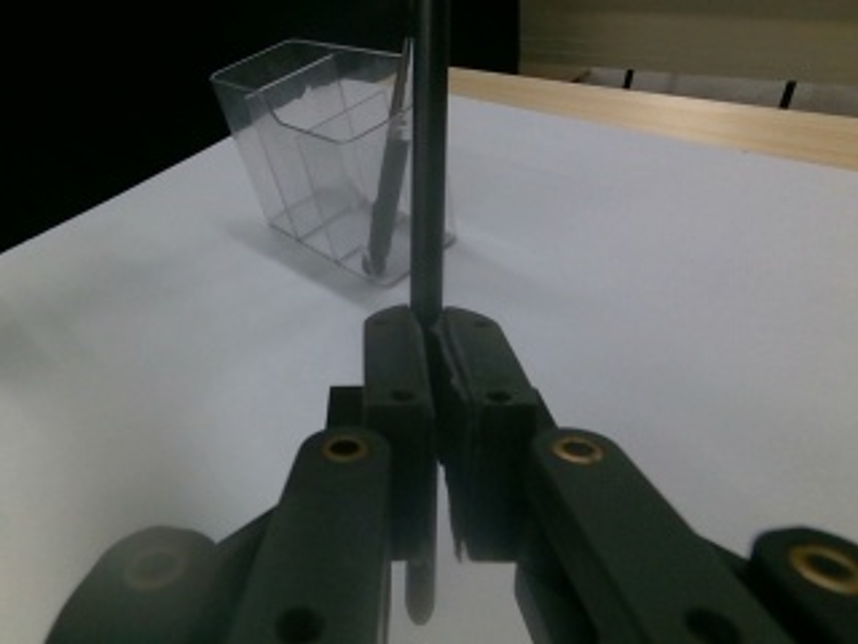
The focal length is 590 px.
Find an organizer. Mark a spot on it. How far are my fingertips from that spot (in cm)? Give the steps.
Where the fingertips would meet: at (420, 355), depth: about 11.2 cm
Organizer: at (336, 162), depth: about 26.6 cm
Forward = object depth - fingertip depth = 26.6 - 11.2 = 15.4 cm
Right of the fingertips: about -2.6 cm
Down from the fingertips: about -7.9 cm
Distance = sqrt(forward^2 + right^2 + down^2) = sqrt(15.4^2 + (-2.6)^2 + (-7.9)^2) = 17.5 cm
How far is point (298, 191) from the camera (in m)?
0.32
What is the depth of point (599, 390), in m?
0.23
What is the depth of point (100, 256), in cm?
41.1
